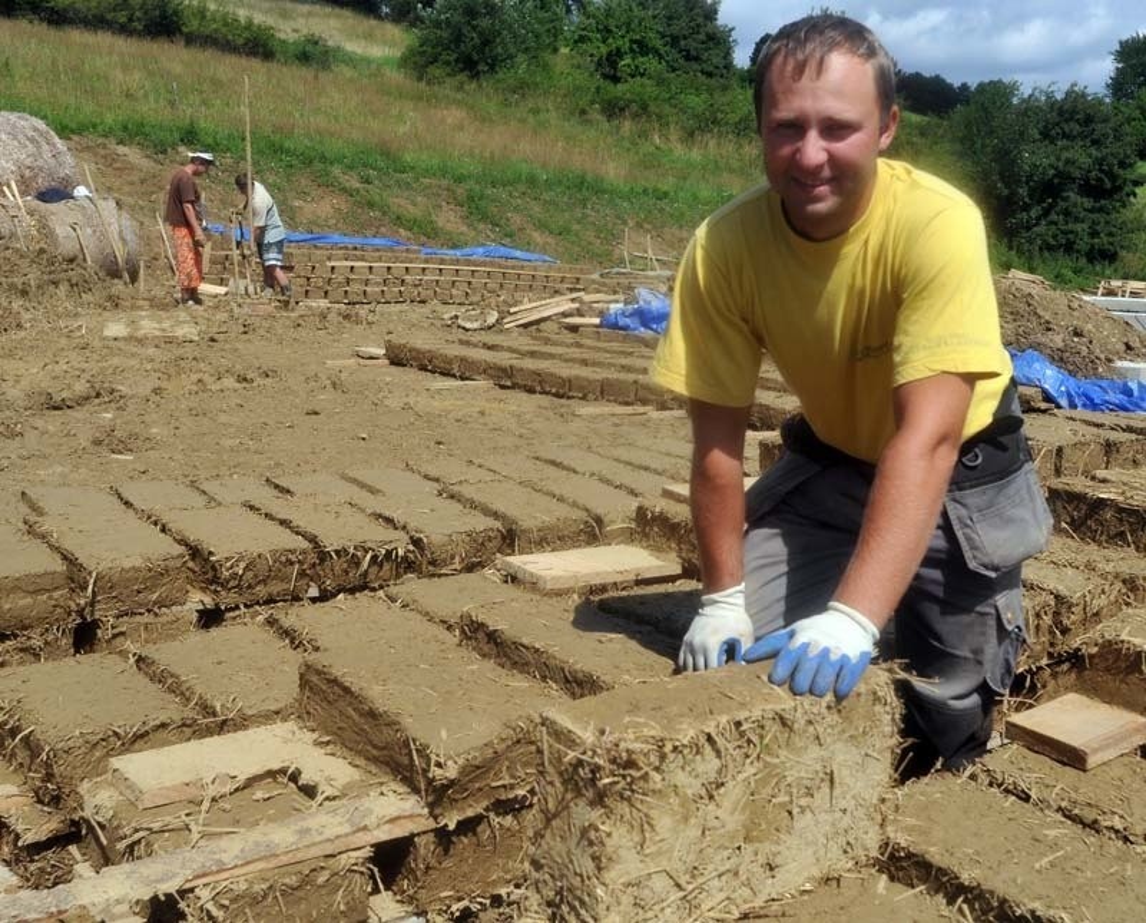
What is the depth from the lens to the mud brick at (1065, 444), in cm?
477.7
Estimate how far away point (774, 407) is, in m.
7.250
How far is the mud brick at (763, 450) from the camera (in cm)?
475.8
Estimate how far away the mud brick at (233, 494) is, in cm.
487.1
